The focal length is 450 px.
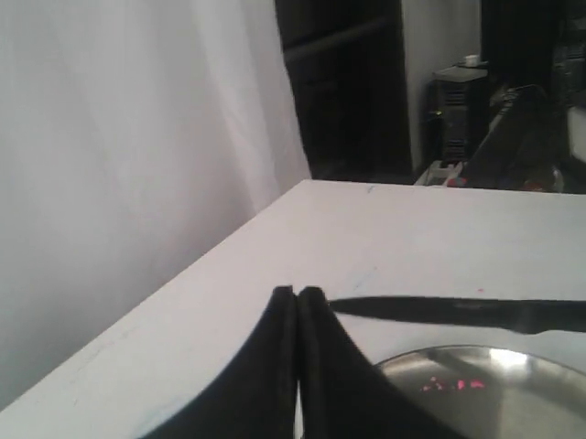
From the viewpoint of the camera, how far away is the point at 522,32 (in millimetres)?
2930

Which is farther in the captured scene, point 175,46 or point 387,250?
point 175,46

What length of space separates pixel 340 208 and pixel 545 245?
0.306 meters

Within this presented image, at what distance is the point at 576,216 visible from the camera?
56.4 cm

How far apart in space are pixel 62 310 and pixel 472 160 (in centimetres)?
209.1

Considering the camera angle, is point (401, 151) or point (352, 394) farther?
point (401, 151)

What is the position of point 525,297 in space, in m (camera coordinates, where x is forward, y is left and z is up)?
(0.448, -0.230, -0.098)

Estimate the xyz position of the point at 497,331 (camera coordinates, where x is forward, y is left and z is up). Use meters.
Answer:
(0.416, -0.188, -0.122)

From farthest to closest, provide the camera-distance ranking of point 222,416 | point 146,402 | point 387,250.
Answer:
point 387,250, point 146,402, point 222,416

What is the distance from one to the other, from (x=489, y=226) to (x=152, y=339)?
1.446 feet

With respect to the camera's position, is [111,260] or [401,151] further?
[401,151]

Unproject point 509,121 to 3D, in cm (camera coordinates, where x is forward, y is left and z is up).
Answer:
(273.5, -131.0, 46.7)

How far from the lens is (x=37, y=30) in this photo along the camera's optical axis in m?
0.481

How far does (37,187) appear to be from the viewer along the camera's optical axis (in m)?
0.501

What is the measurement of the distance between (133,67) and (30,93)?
0.140 m

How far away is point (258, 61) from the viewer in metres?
0.784

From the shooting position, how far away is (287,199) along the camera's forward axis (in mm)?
826

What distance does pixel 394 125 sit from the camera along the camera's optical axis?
7.242ft

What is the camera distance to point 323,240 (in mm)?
650

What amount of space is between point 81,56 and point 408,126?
1877 mm

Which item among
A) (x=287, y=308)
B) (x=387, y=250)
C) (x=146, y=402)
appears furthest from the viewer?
(x=387, y=250)

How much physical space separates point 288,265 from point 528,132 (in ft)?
8.058

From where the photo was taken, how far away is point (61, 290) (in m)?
0.537
